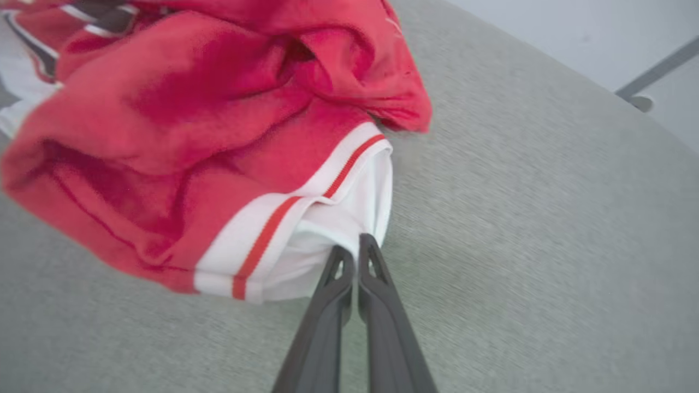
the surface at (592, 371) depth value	18.4 cm
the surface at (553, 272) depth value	19.8 cm
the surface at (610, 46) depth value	36.8 cm
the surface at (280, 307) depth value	16.6 cm
